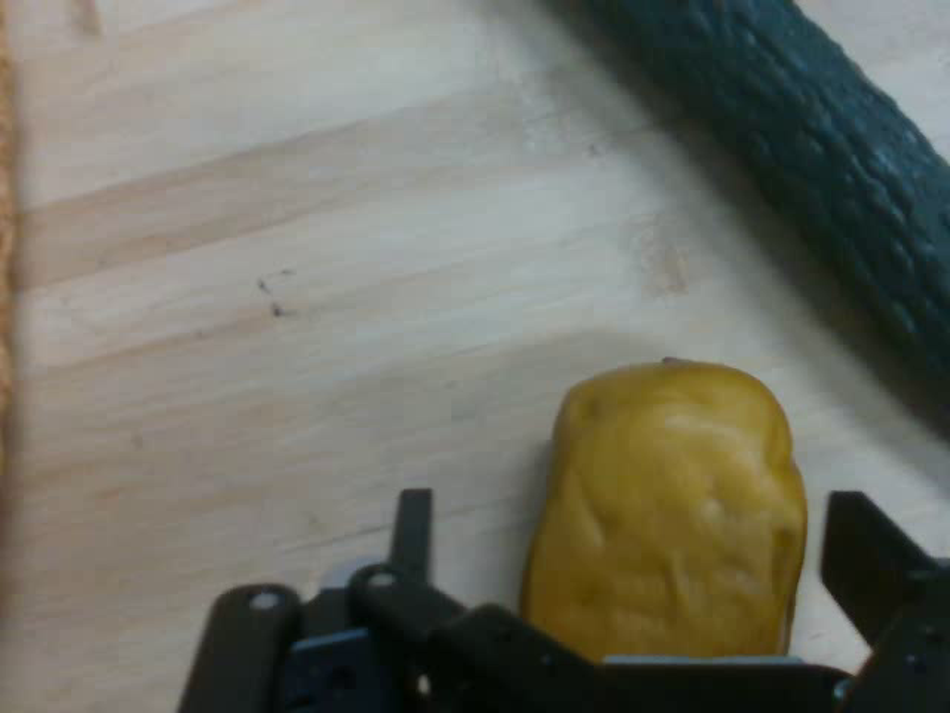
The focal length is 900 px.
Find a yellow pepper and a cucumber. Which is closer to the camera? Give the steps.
Yellow pepper: at (668, 550), depth: about 17.1 cm
Cucumber: at (836, 156), depth: about 19.7 cm
Comparison: 17.1 < 19.7
Closer: yellow pepper
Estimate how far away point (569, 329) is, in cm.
23.2
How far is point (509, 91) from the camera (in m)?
0.25
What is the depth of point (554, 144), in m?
0.24
